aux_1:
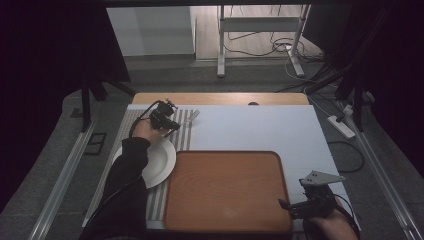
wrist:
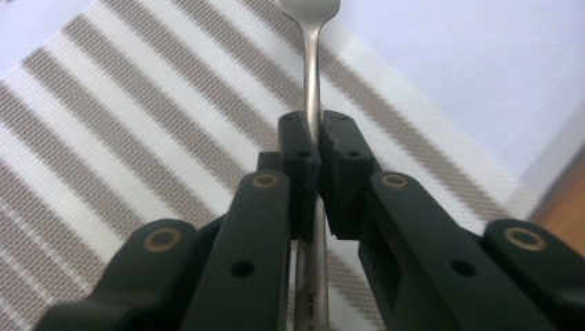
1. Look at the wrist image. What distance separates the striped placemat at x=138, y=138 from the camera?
5 in
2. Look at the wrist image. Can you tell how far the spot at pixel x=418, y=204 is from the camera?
3 in
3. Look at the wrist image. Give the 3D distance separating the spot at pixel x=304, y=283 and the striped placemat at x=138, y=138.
4 in
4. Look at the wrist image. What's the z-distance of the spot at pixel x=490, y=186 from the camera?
5 in
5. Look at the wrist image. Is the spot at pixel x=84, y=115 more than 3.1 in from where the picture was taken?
yes
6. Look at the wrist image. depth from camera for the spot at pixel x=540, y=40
6 in
